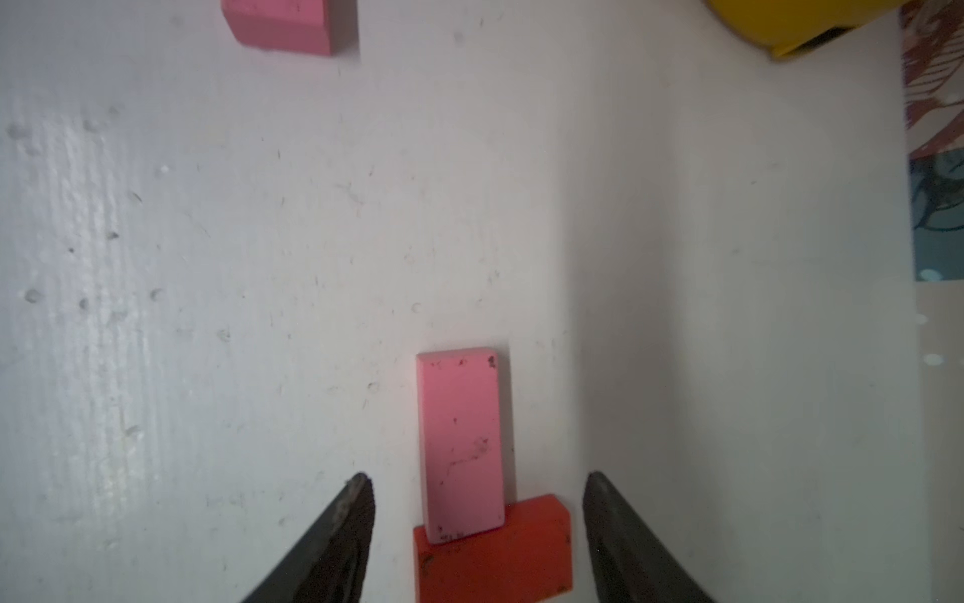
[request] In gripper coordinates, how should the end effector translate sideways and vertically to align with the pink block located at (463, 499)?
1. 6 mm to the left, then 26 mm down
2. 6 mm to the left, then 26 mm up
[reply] 1.
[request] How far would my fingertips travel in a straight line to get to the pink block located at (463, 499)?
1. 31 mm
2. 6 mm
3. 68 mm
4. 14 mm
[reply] 1.
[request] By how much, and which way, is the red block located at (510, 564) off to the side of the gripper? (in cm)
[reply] 1.1 cm to the right
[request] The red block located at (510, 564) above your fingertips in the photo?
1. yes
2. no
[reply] 2.
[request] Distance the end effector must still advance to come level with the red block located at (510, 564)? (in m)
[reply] 0.009 m
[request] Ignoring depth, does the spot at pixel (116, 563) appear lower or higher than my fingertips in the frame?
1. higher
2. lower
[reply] 2.
